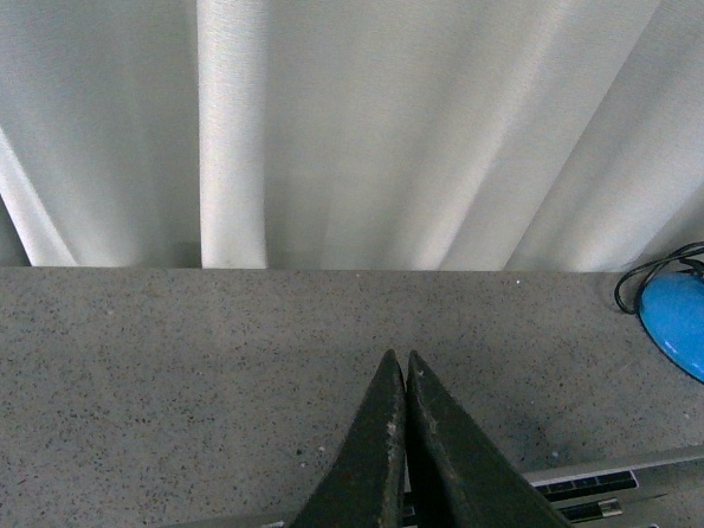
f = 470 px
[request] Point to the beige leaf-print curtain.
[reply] not visible
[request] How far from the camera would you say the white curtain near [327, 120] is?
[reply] approximately 33.8 cm
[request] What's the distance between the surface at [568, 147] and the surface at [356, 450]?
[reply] approximately 35.4 cm
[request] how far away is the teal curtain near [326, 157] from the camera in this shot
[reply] not in this picture
